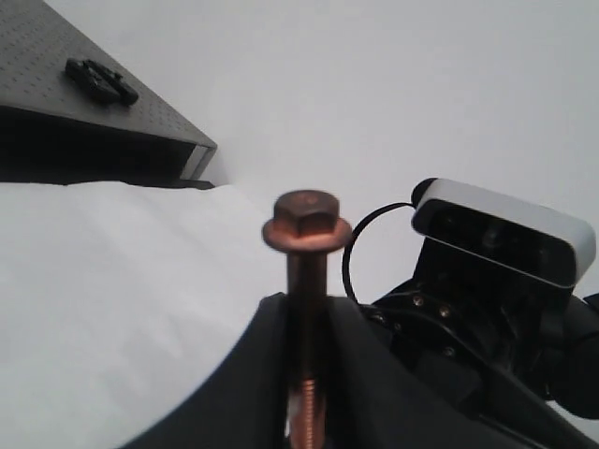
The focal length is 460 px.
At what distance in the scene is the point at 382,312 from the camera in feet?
0.696

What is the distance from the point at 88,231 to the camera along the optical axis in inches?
18.88

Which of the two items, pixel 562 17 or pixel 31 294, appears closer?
pixel 31 294

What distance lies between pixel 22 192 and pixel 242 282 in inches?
10.38

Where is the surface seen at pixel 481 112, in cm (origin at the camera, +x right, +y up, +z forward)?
(26.9, 13.7, 69.1)

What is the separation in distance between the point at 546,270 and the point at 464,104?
55.8cm

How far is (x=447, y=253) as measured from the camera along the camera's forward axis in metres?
0.221

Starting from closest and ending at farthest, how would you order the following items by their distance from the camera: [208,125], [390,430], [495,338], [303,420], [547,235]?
[390,430]
[303,420]
[547,235]
[495,338]
[208,125]

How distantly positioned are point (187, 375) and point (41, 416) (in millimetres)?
124

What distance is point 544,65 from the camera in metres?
0.656

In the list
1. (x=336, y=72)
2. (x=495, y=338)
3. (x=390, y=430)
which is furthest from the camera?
(x=336, y=72)

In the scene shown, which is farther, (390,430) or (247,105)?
(247,105)

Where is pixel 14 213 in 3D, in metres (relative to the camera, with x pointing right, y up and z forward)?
(-0.263, -0.008, 0.431)

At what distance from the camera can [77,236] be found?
460 mm

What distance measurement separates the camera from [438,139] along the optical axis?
0.716m

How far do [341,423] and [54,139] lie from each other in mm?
563

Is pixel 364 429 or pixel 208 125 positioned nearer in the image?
pixel 364 429

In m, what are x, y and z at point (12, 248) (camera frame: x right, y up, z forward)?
(-0.241, -0.036, 0.391)

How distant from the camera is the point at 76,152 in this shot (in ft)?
1.935

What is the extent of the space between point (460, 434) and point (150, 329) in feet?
1.273

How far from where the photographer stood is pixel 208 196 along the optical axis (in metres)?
0.775

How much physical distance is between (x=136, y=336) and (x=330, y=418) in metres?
0.329

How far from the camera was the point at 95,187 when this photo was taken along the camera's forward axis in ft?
1.861
